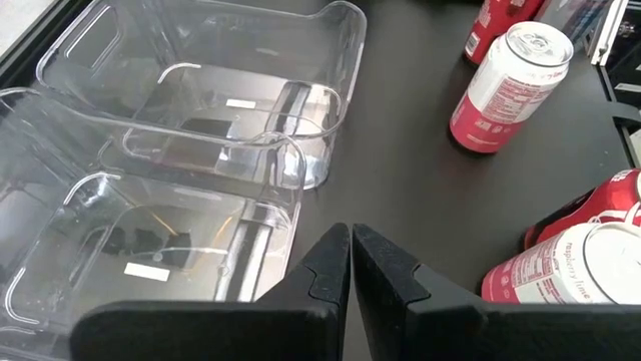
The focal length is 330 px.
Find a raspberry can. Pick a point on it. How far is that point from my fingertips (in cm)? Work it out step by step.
Where the fingertips would meet: at (353, 241), depth ≈ 11.0 cm
Raspberry can: at (522, 71), depth ≈ 26.5 cm
Ahead = object depth − fingertip depth = 26.5 − 11.0 = 15.5 cm
Right of the fingertips ≈ 15.4 cm
Down from the fingertips ≈ -11.2 cm
Straight-line distance = √(ahead² + right² + down²) = √(15.5² + 15.4² + (-11.2)²) = 24.6 cm
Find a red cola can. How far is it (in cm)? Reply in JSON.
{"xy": [608, 205], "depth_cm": 21.4}
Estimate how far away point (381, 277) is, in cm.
7.4
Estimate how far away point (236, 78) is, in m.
0.40
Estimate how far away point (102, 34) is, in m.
0.31
